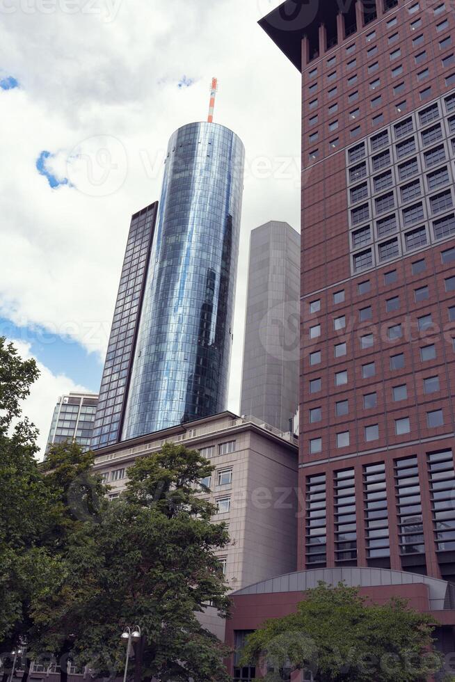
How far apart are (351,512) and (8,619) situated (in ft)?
120

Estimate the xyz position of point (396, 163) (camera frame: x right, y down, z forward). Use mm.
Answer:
(20765, -21703, 73438)

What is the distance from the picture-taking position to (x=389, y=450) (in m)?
58.0

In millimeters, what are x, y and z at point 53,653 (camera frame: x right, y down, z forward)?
(-11608, 20783, 39906)

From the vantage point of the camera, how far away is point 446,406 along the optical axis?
56.1m

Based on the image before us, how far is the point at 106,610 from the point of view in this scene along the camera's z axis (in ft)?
122

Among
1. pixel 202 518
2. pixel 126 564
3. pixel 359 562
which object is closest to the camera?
pixel 126 564

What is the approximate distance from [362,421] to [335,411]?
3.69 metres

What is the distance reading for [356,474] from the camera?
59156mm

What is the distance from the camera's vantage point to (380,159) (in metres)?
76.1

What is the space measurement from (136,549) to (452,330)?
1481 inches

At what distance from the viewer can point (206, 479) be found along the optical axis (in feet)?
227

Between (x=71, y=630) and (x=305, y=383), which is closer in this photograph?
(x=71, y=630)

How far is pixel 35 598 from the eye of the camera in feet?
111

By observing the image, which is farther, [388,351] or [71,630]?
[388,351]

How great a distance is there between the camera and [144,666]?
120ft

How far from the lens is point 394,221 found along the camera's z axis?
70.5 meters

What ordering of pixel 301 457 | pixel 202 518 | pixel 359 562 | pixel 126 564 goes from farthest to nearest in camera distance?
pixel 301 457 > pixel 359 562 > pixel 202 518 > pixel 126 564

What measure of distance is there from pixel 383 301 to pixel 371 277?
4195 millimetres

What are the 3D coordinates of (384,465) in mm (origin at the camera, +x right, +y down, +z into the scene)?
(15147, 12057, 57844)

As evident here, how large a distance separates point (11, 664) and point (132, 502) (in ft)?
65.2

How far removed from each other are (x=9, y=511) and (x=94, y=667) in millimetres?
12348

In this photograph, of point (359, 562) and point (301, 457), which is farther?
point (301, 457)
